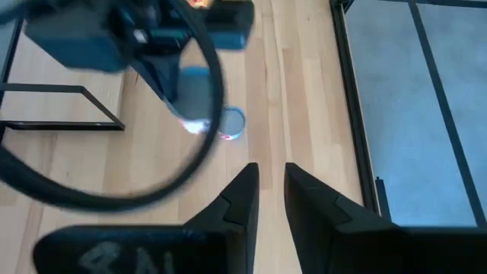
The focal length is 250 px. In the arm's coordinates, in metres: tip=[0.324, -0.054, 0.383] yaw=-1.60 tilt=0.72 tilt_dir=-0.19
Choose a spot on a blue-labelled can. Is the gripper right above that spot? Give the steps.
Blue-labelled can: pixel (232, 124)
Going straight down, the gripper lands at: (220, 214)
Error right in the image ≈ 0.017 m
Error up in the image ≈ 0.176 m
Image right, in the arm's axes = (cos(yaw), sin(yaw)) = (cos(-1.60), sin(-1.60)) = (-0.029, -1.000)
Image up, in the arm's axes = (-sin(yaw), cos(yaw)) = (1.000, -0.029)
Move = error right · image right + error up · image up = 0.017 · (-0.029, -1.000) + 0.176 · (1.000, -0.029) = (0.176, -0.022) m
Goal = tip + move = (0.324, -0.054) + (0.176, -0.022) = (0.500, -0.076) m
Length of the move = √(0.176² + (-0.022)²) = 0.177 m
Lined up (within 0.02 m)? 0.177 ≥ 0.02, so no
